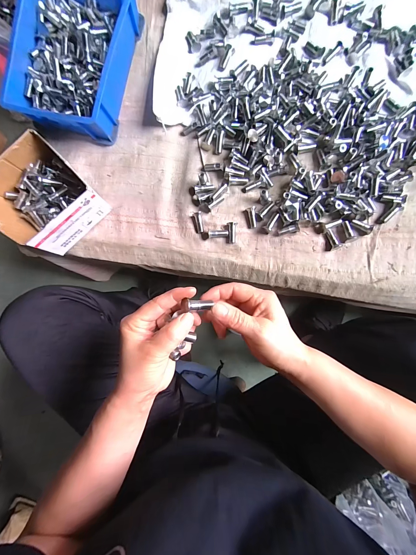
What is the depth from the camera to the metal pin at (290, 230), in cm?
40.8
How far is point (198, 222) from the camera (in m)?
0.416
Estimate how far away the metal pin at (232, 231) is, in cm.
41.4
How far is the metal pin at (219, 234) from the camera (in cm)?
41.5
